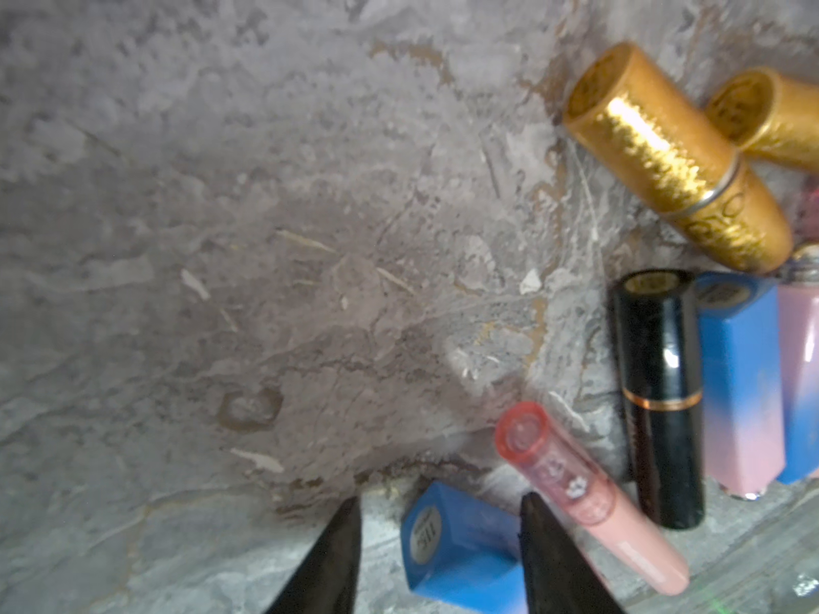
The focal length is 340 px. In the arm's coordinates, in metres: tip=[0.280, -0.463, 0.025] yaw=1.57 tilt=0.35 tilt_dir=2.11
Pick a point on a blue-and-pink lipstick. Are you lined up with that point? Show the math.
Blue-and-pink lipstick: at (458, 552)
Going straight down, the gripper lands at: (441, 508)
Offset right in the image ≈ 0.000 m
Offset up in the image ≈ -0.001 m
Image right, in the arm's axes = (cos(yaw), sin(yaw)) = (cos(1.57), sin(1.57)) = (0.001, 1.000)
Image up, in the arm's axes = (-sin(yaw), cos(yaw)) = (-1.000, 0.001)
Move = offset right * image right + offset up * image up = 0.000 * (0.001, 1.000) + (-0.001) * (-1.000, 0.001) = (0.001, 0.000) m
Target = tip + move = (0.280, -0.463) + (0.001, 0.000) = (0.281, -0.463) m
Distance to move = sqrt(0.001^2 + 0.000^2) = 0.001 m
Lined up (within 0.02 m)? 0.001 < 0.02, so yes
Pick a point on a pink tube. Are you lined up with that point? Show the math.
Pink tube: at (586, 499)
Going straight down, the gripper lands at: (441, 508)
Offset right in the image ≈ 0.039 m
Offset up in the image ≈ 0.000 m
Image right, in the arm's axes = (cos(yaw), sin(yaw)) = (cos(1.57), sin(1.57)) = (0.001, 1.000)
Image up, in the arm's axes = (-sin(yaw), cos(yaw)) = (-1.000, 0.001)
Move = offset right * image right + offset up * image up = 0.039 * (0.001, 1.000) + 0.000 * (-1.000, 0.001) = (0.000, 0.039) m
Target = tip + move = (0.280, -0.463) + (0.000, 0.039) = (0.280, -0.424) m
Distance to move = sqrt(0.000^2 + 0.039^2) = 0.039 m
Lined up (within 0.02 m)? 0.039 >= 0.02, so no
